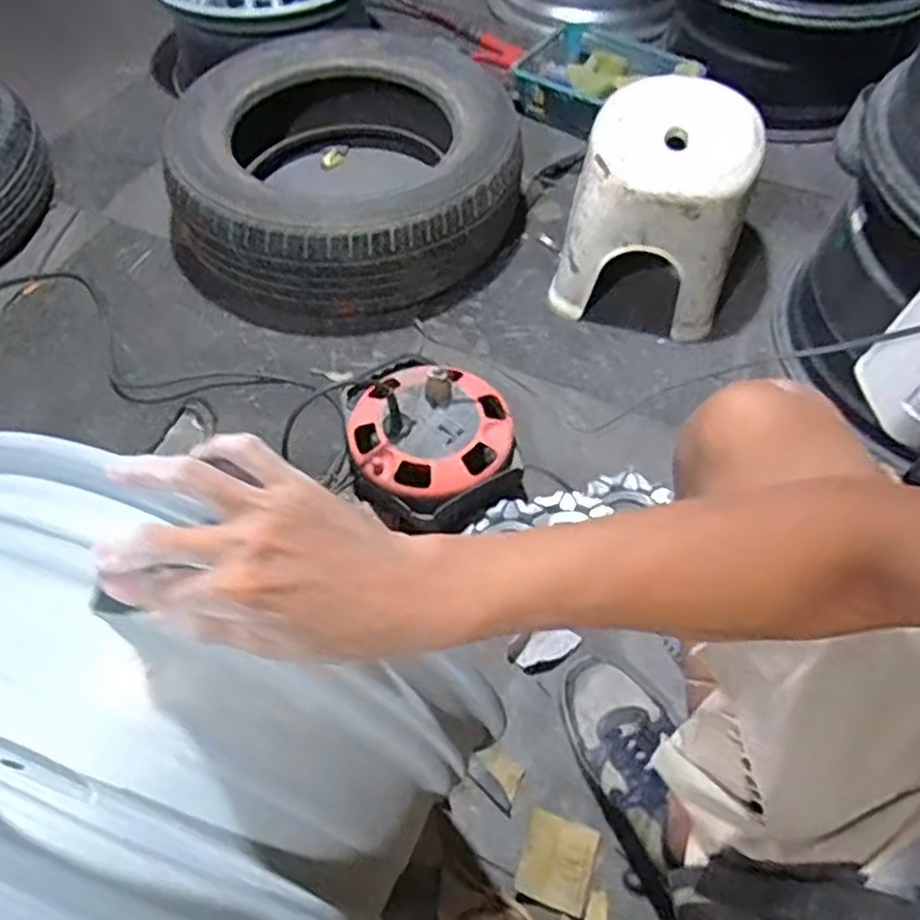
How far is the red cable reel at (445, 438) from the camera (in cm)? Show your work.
Edges: (345, 449), (516, 448)
Physical span ≈ 21.8 cm
Apparent span = √((516 - 345)² + (449 - 448)²) = 171 px
Focal length ≈ 720 px
Depth = focal length × physical span / apparent span = 720 × 21.8 / 171 = 91.8 cm
